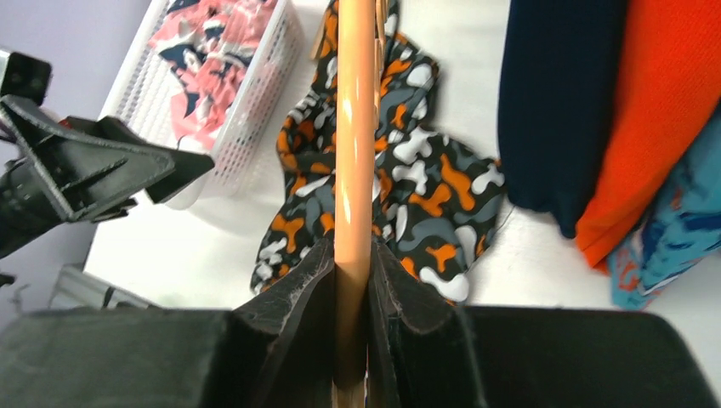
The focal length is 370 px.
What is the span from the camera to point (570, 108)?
0.627ft

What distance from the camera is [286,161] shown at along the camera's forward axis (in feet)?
1.40

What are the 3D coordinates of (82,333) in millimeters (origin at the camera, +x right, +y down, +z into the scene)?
(-25, 12, 32)

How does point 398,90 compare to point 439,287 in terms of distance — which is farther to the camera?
point 398,90

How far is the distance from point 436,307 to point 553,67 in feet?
0.48

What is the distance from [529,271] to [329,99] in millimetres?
326

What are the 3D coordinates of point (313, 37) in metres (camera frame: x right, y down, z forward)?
(-0.067, -0.249, 0.553)

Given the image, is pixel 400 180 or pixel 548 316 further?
pixel 400 180

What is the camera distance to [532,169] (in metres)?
0.28

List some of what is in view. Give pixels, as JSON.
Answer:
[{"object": "hanger bar", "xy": [354, 127]}]

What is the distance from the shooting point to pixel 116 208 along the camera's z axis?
318mm

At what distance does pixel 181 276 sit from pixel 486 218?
1.528ft

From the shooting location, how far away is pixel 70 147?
27.5 centimetres

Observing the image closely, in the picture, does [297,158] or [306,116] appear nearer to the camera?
[297,158]

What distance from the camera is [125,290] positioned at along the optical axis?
0.62 m

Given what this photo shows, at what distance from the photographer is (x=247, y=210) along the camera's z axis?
544 mm

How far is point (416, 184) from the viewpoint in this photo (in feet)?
1.33

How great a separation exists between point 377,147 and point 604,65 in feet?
0.97
